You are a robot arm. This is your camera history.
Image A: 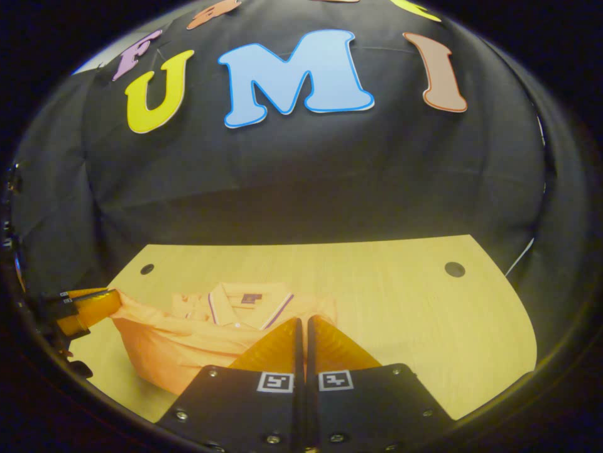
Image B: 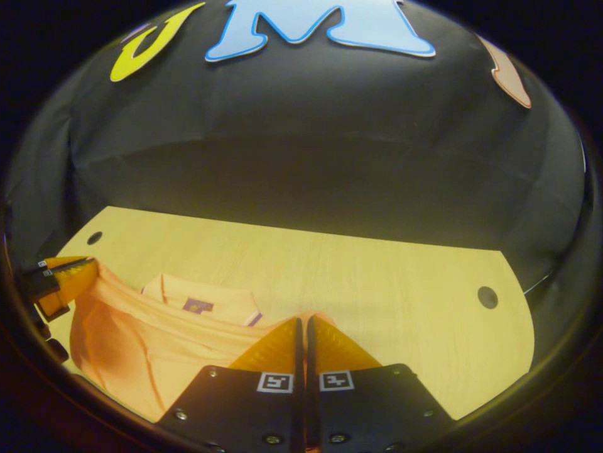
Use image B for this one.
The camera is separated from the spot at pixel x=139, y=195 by 0.35 meters.
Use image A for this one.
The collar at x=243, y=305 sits 0.34 meters from the camera.
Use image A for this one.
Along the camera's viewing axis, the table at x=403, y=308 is 0.30 meters out.
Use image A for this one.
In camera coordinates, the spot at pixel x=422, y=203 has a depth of 0.42 meters.
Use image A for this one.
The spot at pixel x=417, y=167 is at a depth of 0.38 meters.
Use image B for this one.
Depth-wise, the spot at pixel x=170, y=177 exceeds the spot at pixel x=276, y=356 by 0.23 meters.
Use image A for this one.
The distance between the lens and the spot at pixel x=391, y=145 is 0.37 meters.
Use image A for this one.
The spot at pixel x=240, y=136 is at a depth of 0.40 meters.
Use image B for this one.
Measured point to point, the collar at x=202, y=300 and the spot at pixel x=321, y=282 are 0.16 meters apart.
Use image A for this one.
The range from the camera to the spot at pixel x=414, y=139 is 0.35 meters.
